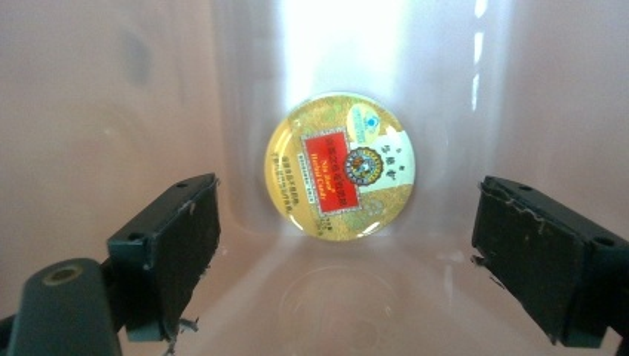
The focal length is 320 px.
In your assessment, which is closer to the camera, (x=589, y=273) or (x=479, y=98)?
(x=589, y=273)

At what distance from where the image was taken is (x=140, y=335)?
0.068m

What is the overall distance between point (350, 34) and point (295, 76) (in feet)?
0.111

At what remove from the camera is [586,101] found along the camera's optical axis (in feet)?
0.518

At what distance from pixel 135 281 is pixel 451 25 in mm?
166

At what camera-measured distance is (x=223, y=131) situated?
17.6 cm

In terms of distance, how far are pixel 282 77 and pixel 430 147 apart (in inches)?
3.38

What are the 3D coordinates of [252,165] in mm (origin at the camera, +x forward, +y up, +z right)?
(181, 7, -34)

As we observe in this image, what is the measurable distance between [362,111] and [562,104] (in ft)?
0.327

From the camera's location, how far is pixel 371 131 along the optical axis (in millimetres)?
162

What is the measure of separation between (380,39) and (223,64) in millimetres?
81

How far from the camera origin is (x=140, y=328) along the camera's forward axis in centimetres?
6.8

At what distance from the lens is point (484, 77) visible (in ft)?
0.522

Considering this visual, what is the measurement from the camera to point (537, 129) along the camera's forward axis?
16.3cm

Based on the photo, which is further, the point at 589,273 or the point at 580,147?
the point at 580,147

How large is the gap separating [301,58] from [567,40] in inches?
5.01

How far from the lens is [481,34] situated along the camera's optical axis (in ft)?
0.507

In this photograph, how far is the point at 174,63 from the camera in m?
0.159

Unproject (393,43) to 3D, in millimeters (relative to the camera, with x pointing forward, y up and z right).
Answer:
(159, 66, 39)

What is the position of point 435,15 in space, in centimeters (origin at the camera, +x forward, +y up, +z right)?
(15.4, 7.8, 5.8)
